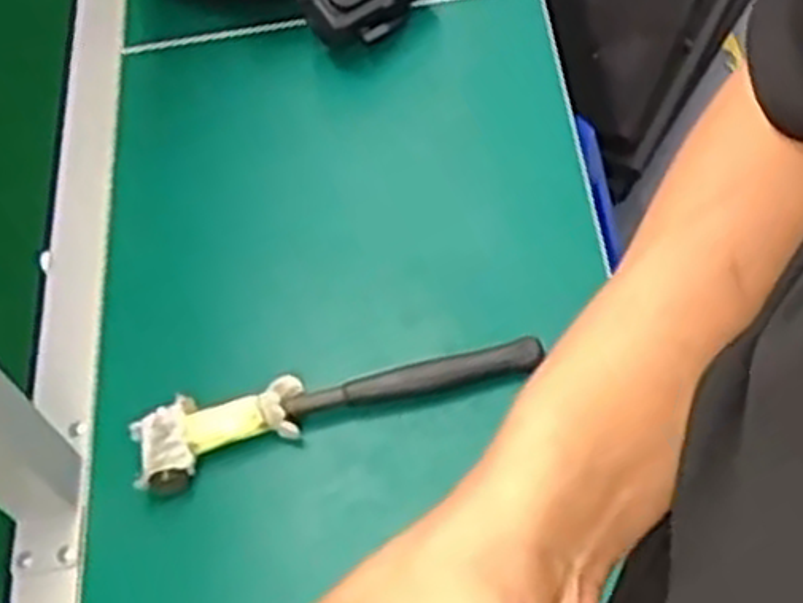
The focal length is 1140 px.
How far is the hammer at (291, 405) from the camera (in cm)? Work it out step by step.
Edges: (139, 470), (538, 338)
Actual size parallel to the image plane ≈ 26.6 cm
Size in pixels = sqrt((538 - 139)^2 + (470 - 338)^2) = 420 px
Depth = focal length * actual size / size in pixels = 1140 * 26.6 / 420 = 72.2 cm
